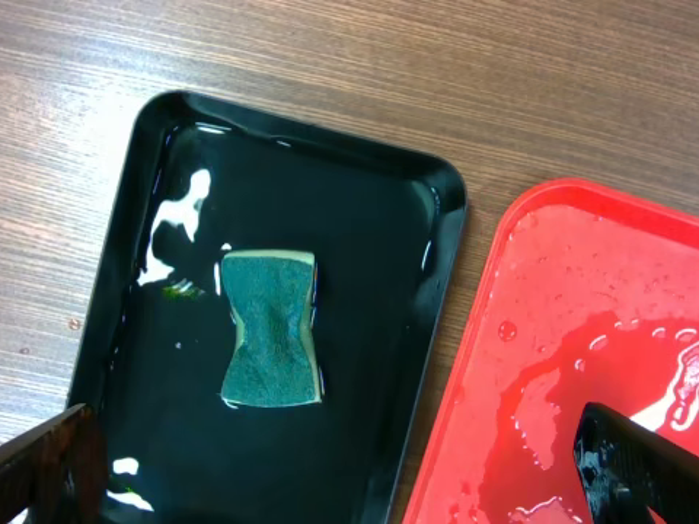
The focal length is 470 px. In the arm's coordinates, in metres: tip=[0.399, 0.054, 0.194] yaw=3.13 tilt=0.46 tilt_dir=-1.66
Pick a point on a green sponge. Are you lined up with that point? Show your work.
Green sponge: at (268, 275)
Spot straight below the gripper: (328, 317)
Gap right in the image ≈ -0.034 m
Gap up in the image ≈ 0.027 m
Image right, in the arm's axes = (cos(yaw), sin(yaw)) = (cos(3.13), sin(3.13)) = (-1.000, 0.012)
Image up, in the arm's axes = (-sin(yaw), cos(yaw)) = (-0.012, -1.000)
Move = gap right * image right + gap up * image up = -0.034 * (-1.000, 0.012) + 0.027 * (-0.012, -1.000) = (0.034, -0.027) m
New position = tip + move = (0.399, 0.054) + (0.034, -0.027) = (0.433, 0.027) m
Length of the move = sqrt(0.034^2 + (-0.027)^2) = 0.043 m
Lined up (within 0.02 m)? 0.043 >= 0.02, so no
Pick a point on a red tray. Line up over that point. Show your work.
Red tray: at (640, 312)
Spot straight below the gripper: (328, 317)
Gap right in the image ≈ 0.203 m
Gap up in the image ≈ 0.003 m
Image right, in the arm's axes = (cos(yaw), sin(yaw)) = (cos(3.13), sin(3.13)) = (-1.000, 0.012)
Image up, in the arm's axes = (-sin(yaw), cos(yaw)) = (-0.012, -1.000)
Move = gap right * image right + gap up * image up = 0.203 * (-1.000, 0.012) + 0.003 * (-0.012, -1.000) = (-0.203, -0.001) m
New position = tip + move = (0.399, 0.054) + (-0.203, -0.001) = (0.196, 0.053) m
Length of the move = sqrt((-0.203)^2 + (-0.001)^2) = 0.203 m
Lined up already (within 0.02 m)? 0.203 >= 0.02, so no
